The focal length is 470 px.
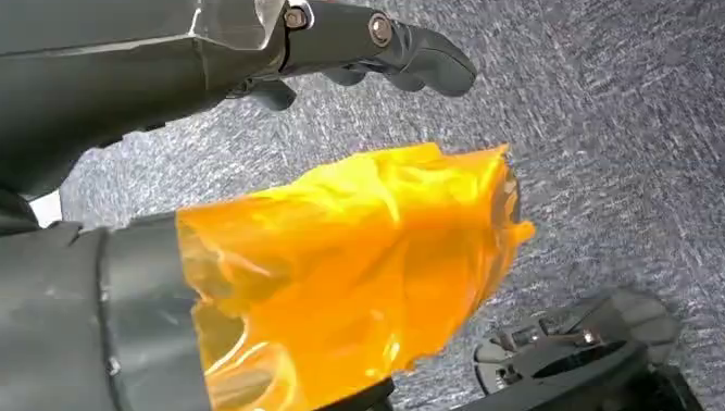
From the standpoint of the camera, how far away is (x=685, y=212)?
0.486 metres

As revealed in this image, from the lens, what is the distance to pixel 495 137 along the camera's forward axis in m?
0.600

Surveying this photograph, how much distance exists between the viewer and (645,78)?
0.515 metres

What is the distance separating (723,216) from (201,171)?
0.806m

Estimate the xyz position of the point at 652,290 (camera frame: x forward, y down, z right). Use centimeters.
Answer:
(49.6, 9.1, 30.8)

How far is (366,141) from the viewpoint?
702 millimetres

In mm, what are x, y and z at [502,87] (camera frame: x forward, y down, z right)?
(600, -152, 181)

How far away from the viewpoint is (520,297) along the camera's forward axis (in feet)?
1.866

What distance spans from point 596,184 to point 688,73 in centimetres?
14.7

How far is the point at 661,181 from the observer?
0.499 meters

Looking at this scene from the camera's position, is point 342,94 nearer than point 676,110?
No

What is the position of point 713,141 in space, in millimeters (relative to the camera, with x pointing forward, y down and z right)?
(478, -65, 361)

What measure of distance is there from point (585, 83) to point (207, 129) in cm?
66.5

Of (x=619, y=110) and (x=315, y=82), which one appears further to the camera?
(x=315, y=82)

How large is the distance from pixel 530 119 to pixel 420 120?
5.98 inches

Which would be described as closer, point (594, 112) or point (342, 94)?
point (594, 112)

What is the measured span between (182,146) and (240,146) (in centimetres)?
17.0

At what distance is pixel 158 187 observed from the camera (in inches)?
38.14

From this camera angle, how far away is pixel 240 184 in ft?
2.759

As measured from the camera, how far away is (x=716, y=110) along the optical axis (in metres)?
0.478

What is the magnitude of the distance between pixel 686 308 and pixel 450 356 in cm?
26.9
